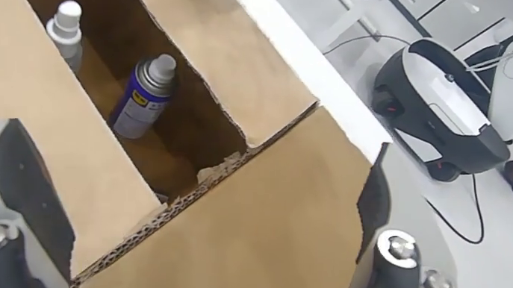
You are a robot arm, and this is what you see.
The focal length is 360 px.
Prompt: Could you tell me the width of the small bottle near <151, 84>? Tell me briefly.
Response: Probably around 1.5 inches.

